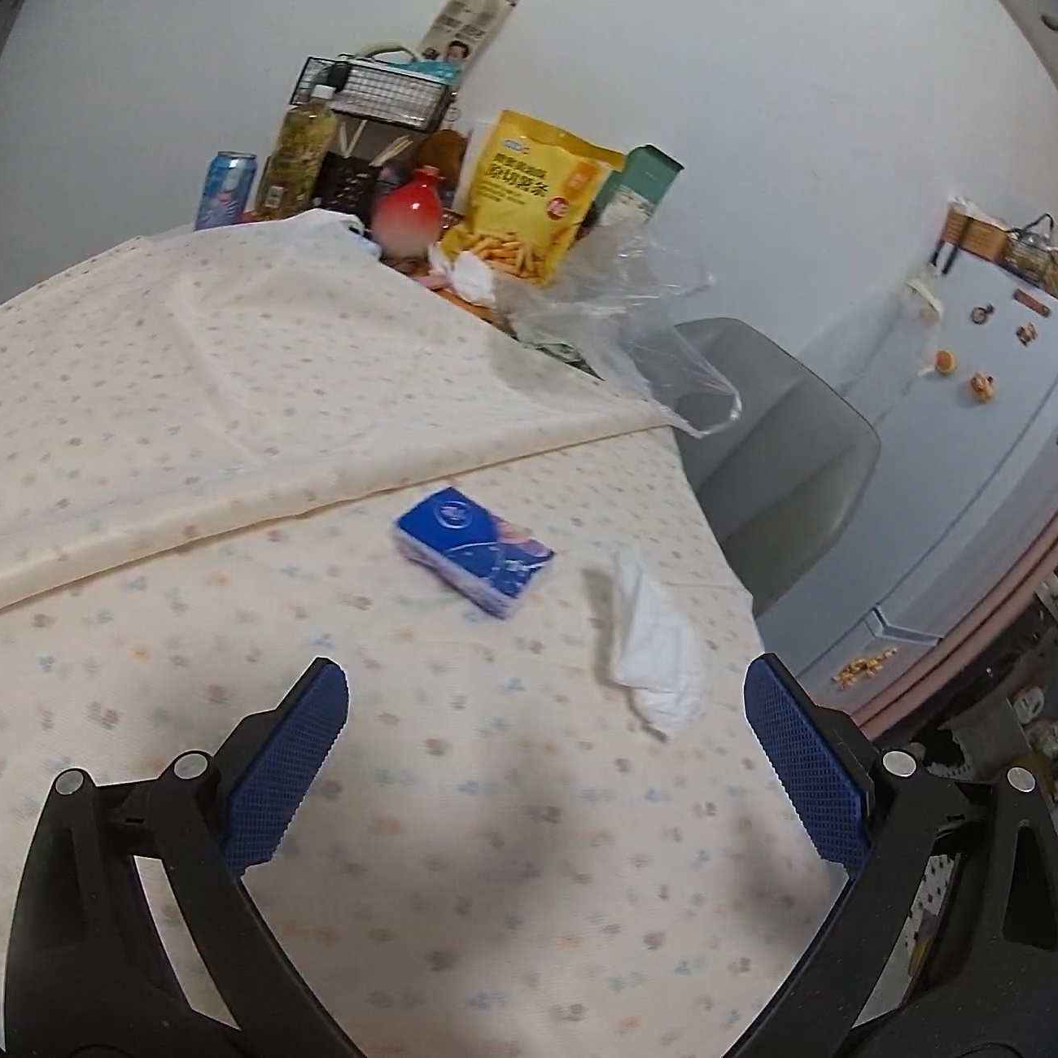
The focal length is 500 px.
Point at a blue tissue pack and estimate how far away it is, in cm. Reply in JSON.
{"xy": [487, 556], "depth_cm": 24.1}
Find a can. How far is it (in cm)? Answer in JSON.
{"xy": [229, 181], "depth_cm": 40.0}
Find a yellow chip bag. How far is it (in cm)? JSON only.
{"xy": [536, 181], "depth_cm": 60.9}
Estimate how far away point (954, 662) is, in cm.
100.8
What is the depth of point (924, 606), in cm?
87.0
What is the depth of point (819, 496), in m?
0.624
